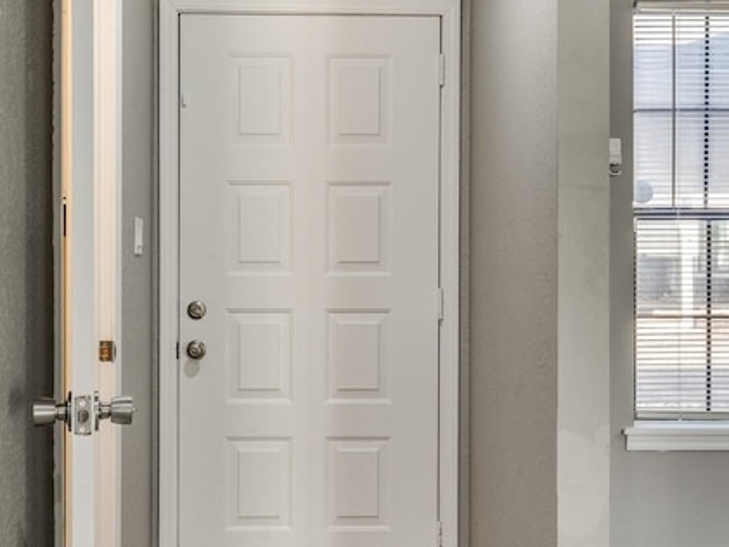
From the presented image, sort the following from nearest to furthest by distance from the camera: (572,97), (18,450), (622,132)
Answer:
(18,450)
(572,97)
(622,132)

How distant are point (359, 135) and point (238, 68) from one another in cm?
50

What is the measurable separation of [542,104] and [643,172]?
43.2 inches

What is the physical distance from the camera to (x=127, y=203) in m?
2.47

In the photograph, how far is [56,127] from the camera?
1.62 meters

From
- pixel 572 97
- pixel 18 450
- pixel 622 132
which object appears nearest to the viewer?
pixel 18 450

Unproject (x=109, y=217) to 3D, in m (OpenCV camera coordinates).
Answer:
(-0.73, -0.16, 2.29)

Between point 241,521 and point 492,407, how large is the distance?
3.32ft

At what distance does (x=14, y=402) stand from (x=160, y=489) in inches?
63.6

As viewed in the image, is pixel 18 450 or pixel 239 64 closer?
pixel 18 450

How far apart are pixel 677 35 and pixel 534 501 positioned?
1.85m

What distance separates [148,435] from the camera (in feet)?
9.21

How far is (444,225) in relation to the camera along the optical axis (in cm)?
297

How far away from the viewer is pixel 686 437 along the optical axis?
3.02 m

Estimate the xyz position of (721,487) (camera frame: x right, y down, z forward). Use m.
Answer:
(1.29, 0.78, 3.06)

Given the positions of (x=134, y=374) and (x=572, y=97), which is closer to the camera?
(x=572, y=97)

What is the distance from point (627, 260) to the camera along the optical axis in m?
3.04

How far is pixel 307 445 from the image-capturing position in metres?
2.95

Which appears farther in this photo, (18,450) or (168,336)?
(168,336)

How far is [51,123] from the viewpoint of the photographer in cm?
159

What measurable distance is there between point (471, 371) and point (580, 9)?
1.39 m

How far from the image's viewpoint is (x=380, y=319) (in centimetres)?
297

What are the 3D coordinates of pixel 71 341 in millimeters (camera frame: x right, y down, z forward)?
(-459, 107, 1259)
